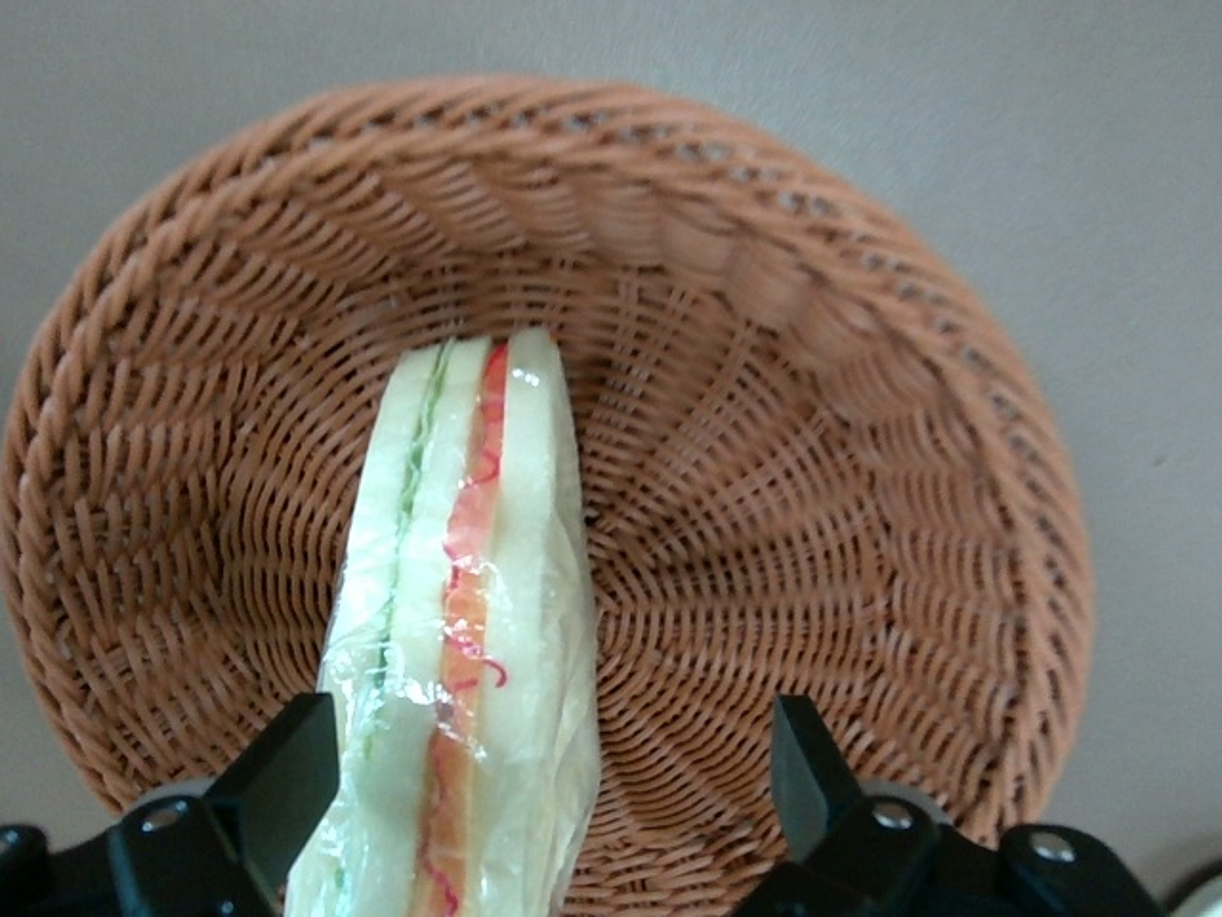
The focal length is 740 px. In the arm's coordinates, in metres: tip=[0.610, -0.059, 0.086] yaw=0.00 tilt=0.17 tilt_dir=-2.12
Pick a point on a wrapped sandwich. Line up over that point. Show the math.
Wrapped sandwich: at (468, 650)
Where the gripper would land: (561, 705)
Offset right in the picture ≈ -0.019 m
Offset up in the picture ≈ 0.016 m
Picture right, in the arm's axes = (cos(yaw), sin(yaw)) = (cos(0.00), sin(0.00)) = (1.000, 0.000)
Picture up, in the arm's axes = (-sin(yaw), cos(yaw)) = (0.000, 1.000)
Move = offset right × picture right + offset up × picture up = -0.019 × (1.000, 0.000) + 0.016 × (0.000, 1.000) = (-0.019, 0.016) m
New position = tip + move = (0.610, -0.059) + (-0.019, 0.016) = (0.591, -0.043) m
Distance to move = √((-0.019)² + 0.016²) = 0.025 m
Lined up before the move (within 0.02 m)? 0.025 ≥ 0.02, so no
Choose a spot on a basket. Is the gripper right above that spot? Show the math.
Basket: at (841, 459)
Where the gripper would land: (561, 705)
Offset right in the picture ≈ 0.072 m
Offset up in the picture ≈ 0.036 m
Picture right, in the arm's axes = (cos(yaw), sin(yaw)) = (cos(0.00), sin(0.00)) = (1.000, 0.000)
Picture up, in the arm's axes = (-sin(yaw), cos(yaw)) = (0.000, 1.000)
Move = offset right × picture right + offset up × picture up = 0.072 × (1.000, 0.000) + 0.036 × (0.000, 1.000) = (0.072, 0.036) m
New position = tip + move = (0.610, -0.059) + (0.072, 0.036) = (0.682, -0.023) m
Distance to move = √(0.072² + 0.036²) = 0.080 m
Lined up (within 0.02 m)? 0.080 ≥ 0.02, so no
